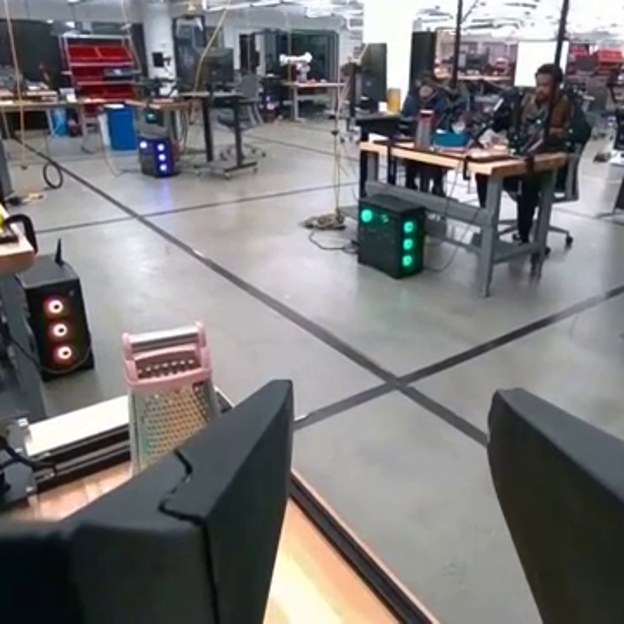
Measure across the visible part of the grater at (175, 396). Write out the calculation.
True size: about 11.5 cm
Opposite edges: (129, 404), (214, 390)
Size in the image = sqrt((214 - 129)^2 + (404 - 390)^2) = 86 px
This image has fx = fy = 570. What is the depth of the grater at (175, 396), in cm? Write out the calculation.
Distance from the camera = focal length * true size / size in the image = 570 * 11.5 / 86 = 76.2 cm
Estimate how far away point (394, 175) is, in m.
3.951
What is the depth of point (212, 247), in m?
4.372
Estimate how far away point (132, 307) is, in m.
3.393
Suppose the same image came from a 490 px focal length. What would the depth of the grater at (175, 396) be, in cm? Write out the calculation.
Distance from the camera = focal length * true size / size in the image = 490 * 11.5 / 86 = 65.5 cm
